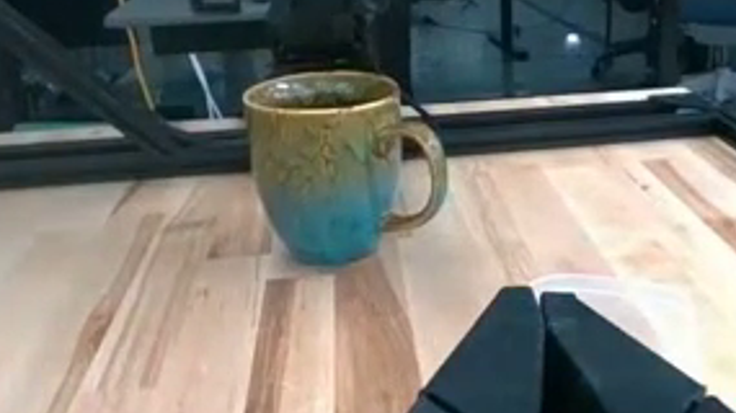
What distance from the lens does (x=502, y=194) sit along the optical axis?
67.0 centimetres

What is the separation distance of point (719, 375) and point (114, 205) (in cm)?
49.7

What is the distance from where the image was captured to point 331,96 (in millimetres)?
574

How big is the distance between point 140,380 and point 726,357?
31.2cm

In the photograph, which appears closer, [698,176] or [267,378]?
[267,378]

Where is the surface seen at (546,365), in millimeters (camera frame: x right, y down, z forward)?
(18, 16, 82)

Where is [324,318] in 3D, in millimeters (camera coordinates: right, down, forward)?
(-24, 67, 505)

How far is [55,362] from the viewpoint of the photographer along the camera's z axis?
0.49 meters

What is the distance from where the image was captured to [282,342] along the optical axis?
1.588 ft

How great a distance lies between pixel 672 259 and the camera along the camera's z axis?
53.6cm

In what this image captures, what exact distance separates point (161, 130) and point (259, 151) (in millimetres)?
284

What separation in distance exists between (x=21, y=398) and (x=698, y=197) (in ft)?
1.58

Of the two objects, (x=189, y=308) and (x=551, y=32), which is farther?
(x=551, y=32)

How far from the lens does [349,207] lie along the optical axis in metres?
0.54

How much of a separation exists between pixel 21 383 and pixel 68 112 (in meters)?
0.47

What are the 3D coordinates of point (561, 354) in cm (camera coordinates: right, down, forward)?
(2.0, 1.5, 8.3)

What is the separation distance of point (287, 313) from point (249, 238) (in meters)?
0.12

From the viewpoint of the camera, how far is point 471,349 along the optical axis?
3.34 inches

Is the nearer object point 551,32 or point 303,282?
point 303,282

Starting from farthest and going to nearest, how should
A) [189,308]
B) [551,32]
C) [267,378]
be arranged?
1. [551,32]
2. [189,308]
3. [267,378]

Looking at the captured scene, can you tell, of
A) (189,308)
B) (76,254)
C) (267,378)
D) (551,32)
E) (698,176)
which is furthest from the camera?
(551,32)

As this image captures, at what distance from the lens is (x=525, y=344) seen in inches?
3.34

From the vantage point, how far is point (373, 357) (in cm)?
46.0
